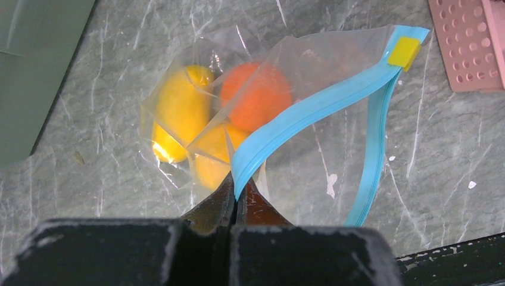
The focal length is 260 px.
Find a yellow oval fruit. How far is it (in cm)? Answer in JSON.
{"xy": [183, 105], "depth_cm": 28.6}
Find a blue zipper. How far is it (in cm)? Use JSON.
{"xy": [346, 92], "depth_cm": 11.7}
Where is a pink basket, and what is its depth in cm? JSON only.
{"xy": [468, 20], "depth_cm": 24.7}
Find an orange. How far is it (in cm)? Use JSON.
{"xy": [265, 92], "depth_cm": 27.4}
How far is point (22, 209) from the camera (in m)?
0.37
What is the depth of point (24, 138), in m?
0.32
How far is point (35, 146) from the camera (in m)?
0.36
